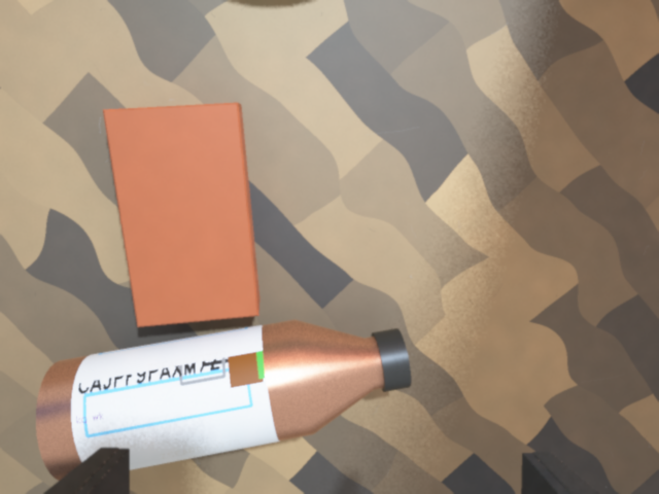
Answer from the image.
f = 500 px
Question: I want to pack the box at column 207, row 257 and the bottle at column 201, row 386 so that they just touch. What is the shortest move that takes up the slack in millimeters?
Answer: 6 mm

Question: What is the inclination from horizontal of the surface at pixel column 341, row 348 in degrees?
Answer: 61 deg

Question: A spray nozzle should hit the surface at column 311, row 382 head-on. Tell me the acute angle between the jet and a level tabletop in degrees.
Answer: 58 deg

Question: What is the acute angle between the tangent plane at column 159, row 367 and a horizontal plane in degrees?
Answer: 60 deg

